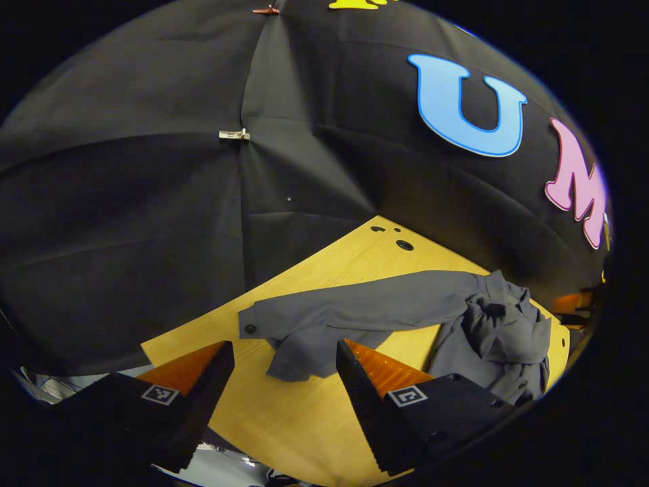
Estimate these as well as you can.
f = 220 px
Q: Estimate the distance from the camera to the point at [129, 360].
(a) 14 centimeters
(b) 21 centimeters
(c) 50 centimeters
(d) 33 centimeters
A: c
Q: please estimate depth for the point at [289, 279]
(a) 59 centimeters
(b) 38 centimeters
(c) 25 centimeters
(d) 16 centimeters
A: b
Q: Give the depth of the point at [232, 316] relative to the camera.
(a) 57 centimeters
(b) 27 centimeters
A: b
Q: Range to the point at [427, 154]?
(a) 49 centimeters
(b) 24 centimeters
A: a
Q: how far away is the point at [349, 357] from the camera in this shot
(a) 34 centimeters
(b) 21 centimeters
(c) 13 centimeters
(d) 8 centimeters
A: c
Q: How far does the point at [289, 279] sit from the point at [232, 316]?
(a) 42 centimeters
(b) 14 centimeters
(c) 24 centimeters
A: b
Q: The point at [239, 322] or the point at [159, 193]: which one is nearer the camera?
(a) the point at [239, 322]
(b) the point at [159, 193]
A: a
Q: Distance from the point at [427, 154] to the point at [239, 322]?
(a) 38 centimeters
(b) 60 centimeters
A: b
